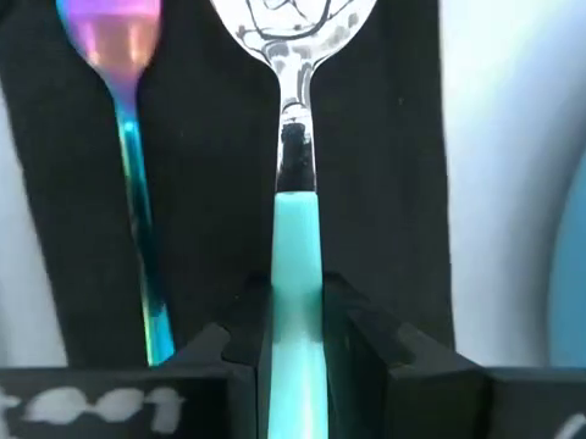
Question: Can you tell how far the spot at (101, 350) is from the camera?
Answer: 10.5 cm.

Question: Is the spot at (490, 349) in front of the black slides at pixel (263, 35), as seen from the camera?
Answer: I don't see any black slides in this image.

